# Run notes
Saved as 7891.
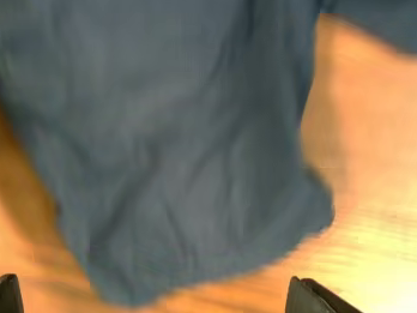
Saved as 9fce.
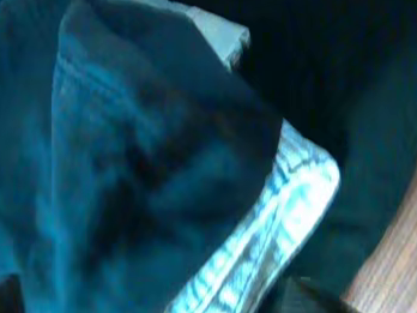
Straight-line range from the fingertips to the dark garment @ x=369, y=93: 13 centimetres.
